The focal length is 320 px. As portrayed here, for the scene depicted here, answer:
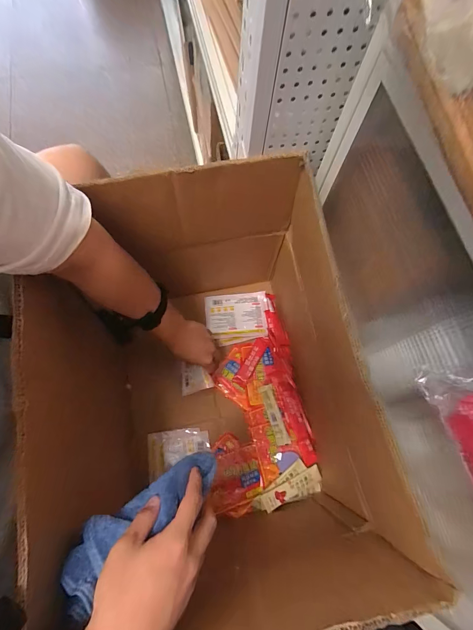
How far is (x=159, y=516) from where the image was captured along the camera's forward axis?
0.33m

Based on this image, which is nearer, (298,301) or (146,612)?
(146,612)

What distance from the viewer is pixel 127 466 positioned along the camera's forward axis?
0.66 metres

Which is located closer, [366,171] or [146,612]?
[146,612]

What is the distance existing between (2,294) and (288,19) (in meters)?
0.45

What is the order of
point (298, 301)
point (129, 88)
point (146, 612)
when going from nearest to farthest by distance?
point (146, 612) < point (298, 301) < point (129, 88)

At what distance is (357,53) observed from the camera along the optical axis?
1.073 feet

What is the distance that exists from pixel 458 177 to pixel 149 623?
39.0 centimetres

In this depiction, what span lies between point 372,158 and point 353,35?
0.390 feet

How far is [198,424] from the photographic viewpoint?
2.355ft

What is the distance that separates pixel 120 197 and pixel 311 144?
27.2 centimetres

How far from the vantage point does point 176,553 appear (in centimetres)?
28.4

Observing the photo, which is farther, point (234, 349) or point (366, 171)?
point (234, 349)

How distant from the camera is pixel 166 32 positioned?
138.0 centimetres

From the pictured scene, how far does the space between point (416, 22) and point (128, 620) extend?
47.3cm

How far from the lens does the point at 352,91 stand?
348 millimetres

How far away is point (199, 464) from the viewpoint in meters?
0.38

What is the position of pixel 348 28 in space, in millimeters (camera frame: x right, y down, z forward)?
(106, -272, 302)

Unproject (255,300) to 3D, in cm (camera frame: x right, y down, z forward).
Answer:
(4.8, -3.6, 80.3)

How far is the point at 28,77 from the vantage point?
135.8 centimetres

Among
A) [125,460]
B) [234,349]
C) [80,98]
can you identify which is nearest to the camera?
[125,460]

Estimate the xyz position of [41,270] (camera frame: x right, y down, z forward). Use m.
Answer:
(-0.207, -0.047, 0.339)

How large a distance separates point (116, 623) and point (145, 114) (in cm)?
145.6
